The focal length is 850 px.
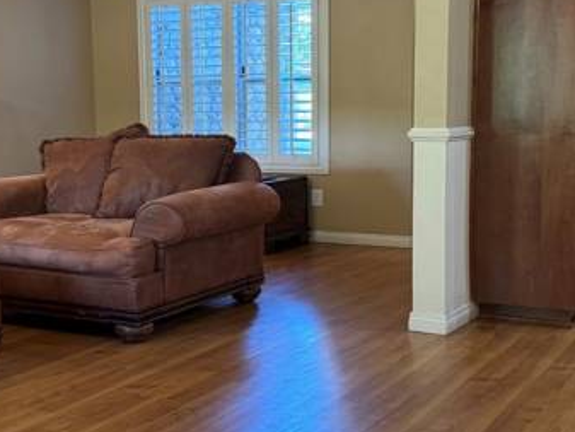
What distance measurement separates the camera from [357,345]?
363cm

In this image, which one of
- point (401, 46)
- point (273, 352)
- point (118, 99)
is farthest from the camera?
point (118, 99)

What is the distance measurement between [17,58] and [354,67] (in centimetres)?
252

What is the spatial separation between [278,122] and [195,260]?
2663 millimetres

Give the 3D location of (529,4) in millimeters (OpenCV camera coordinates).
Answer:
(1082, -950, 3815)

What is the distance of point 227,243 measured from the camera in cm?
419

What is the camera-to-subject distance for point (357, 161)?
6.23 m

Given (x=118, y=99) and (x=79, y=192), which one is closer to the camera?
(x=79, y=192)

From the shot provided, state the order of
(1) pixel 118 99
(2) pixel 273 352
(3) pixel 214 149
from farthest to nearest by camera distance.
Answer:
(1) pixel 118 99, (3) pixel 214 149, (2) pixel 273 352

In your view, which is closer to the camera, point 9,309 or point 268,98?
point 9,309

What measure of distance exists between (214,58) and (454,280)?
11.0 ft

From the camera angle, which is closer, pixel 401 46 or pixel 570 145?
pixel 570 145

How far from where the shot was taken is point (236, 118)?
21.5ft

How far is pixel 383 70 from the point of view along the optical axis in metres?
6.03

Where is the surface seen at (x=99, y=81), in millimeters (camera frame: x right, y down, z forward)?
(-1585, -1139, 7043)

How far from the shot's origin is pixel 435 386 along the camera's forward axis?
3100mm

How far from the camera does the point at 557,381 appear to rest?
3.18 metres

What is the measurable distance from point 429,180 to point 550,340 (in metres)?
0.86

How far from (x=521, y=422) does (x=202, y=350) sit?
4.45ft

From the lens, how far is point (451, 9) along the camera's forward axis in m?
3.64

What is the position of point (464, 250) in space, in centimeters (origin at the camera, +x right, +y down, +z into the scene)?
(82, 16, 399)

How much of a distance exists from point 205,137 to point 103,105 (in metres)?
2.79

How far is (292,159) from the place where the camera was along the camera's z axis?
6446 mm
